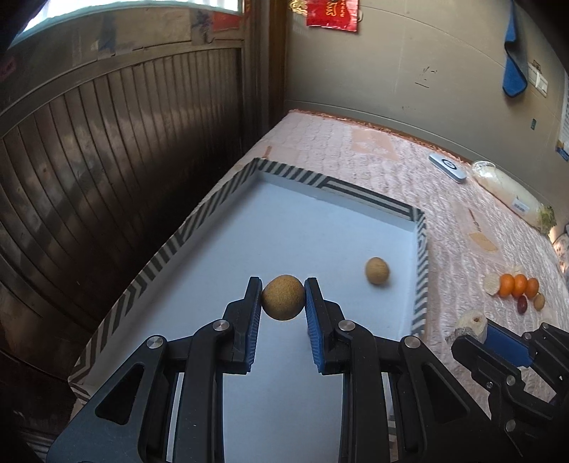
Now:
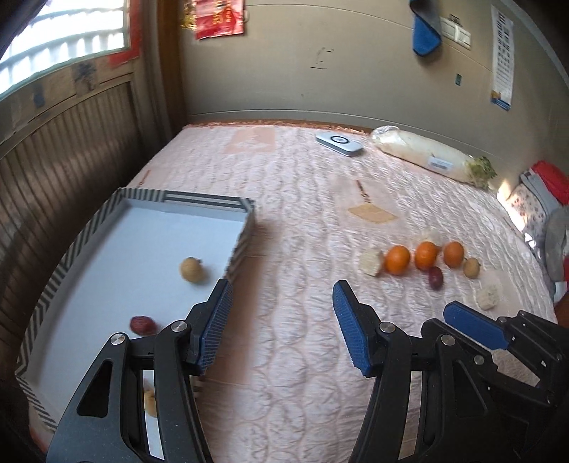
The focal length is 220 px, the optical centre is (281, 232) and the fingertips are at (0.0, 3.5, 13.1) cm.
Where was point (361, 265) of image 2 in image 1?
[484, 285]
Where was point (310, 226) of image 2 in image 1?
[450, 244]
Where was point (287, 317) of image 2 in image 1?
[448, 323]
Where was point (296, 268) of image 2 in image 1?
[448, 281]
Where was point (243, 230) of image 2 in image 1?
[420, 241]
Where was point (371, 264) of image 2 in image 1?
[493, 286]
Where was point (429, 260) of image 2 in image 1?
[522, 289]
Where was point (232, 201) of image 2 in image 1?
[401, 207]
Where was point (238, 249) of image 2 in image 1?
[424, 257]
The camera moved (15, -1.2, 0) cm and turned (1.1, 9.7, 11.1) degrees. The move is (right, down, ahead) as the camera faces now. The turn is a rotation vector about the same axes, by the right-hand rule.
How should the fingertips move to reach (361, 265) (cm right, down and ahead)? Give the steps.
Match in image 1: (484, 285)
Lens distortion: too large to triangulate
Depth by eye ~ 22.4 cm
Right of the camera ~ 8.7 cm
Down from the camera ~ 3.5 cm
From the fingertips = (right, down, depth) - fingertips = (8.7, 3.5, 22.4) - (0.0, 3.5, 13.1) = (8.7, 0.0, 9.3) cm
Between the fingers? no
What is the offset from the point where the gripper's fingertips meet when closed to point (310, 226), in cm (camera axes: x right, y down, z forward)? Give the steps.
Match in image 1: (450, 244)
Lens distortion: too large to triangulate
Depth by eye ~ 26.7 cm
Right of the camera = (x - centre x) * depth / focal length = (310 - 281) * 26.7 / 220 = 3.5 cm
Down from the camera = (y - centre y) * depth / focal length = (226 - 232) * 26.7 / 220 = -0.7 cm
From the fingertips = (right, down, depth) - fingertips = (3.5, -0.7, 26.7) - (0.0, 3.5, 13.1) = (3.5, -4.2, 13.6) cm
Between the fingers? no
